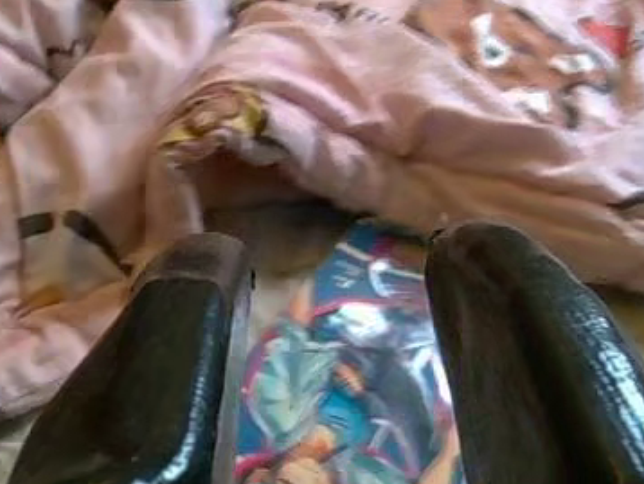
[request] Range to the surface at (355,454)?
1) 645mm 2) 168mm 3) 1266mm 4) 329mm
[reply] 4
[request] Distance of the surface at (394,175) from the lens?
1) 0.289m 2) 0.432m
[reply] 2
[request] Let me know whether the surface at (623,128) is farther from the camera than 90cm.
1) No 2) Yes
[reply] 1
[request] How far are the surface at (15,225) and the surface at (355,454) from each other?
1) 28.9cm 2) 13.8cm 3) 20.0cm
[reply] 3
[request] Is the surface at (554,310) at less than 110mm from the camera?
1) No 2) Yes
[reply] 2
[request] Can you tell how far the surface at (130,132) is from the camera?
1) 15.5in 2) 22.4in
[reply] 1
